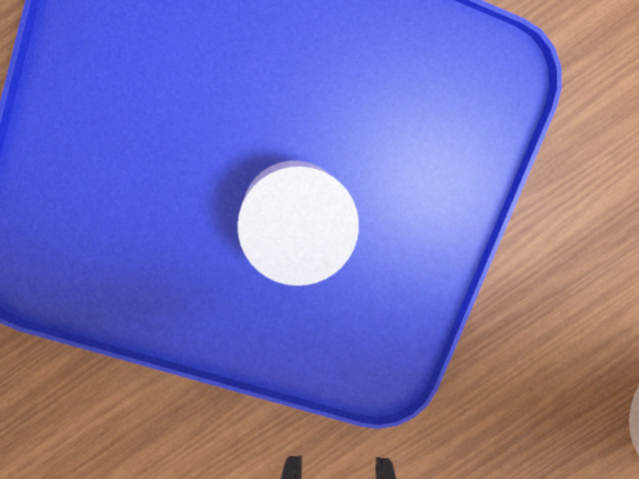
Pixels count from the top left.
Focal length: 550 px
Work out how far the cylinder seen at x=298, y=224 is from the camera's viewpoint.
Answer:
8.7 inches
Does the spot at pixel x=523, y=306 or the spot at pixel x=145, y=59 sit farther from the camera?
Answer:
The spot at pixel x=523, y=306
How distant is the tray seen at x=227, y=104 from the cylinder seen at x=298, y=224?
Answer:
2.7 inches
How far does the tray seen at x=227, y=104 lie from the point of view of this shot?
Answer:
9.6 inches
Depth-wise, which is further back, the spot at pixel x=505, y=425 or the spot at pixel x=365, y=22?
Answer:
The spot at pixel x=505, y=425
